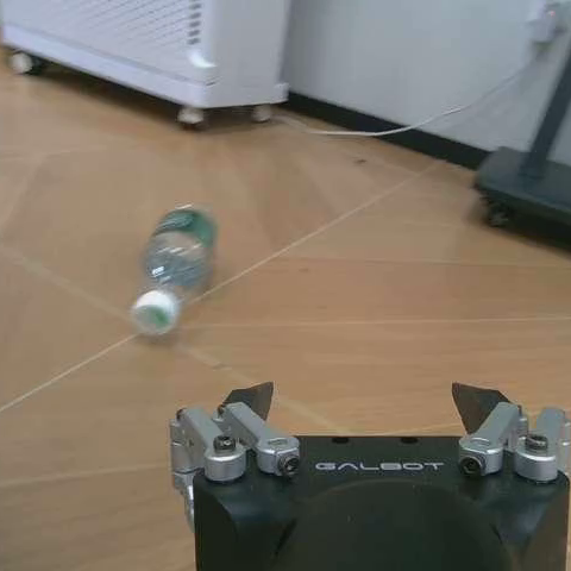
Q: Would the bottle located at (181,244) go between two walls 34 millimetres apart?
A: No
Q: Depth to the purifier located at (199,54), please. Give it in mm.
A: 861
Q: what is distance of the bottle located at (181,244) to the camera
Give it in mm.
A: 422
